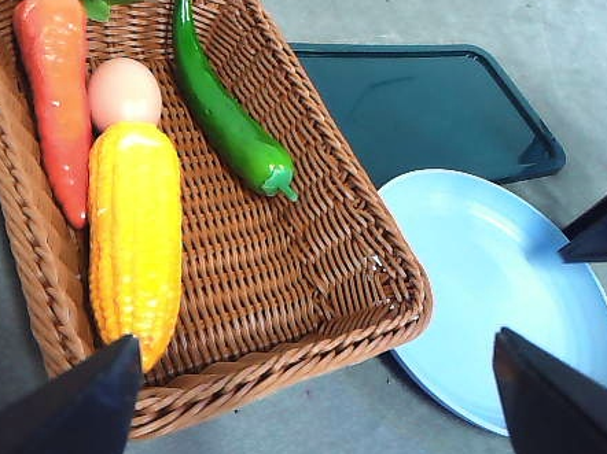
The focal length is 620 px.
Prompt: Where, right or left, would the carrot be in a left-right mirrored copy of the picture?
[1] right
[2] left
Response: [1]

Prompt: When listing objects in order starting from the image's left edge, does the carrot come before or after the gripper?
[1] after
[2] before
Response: [2]

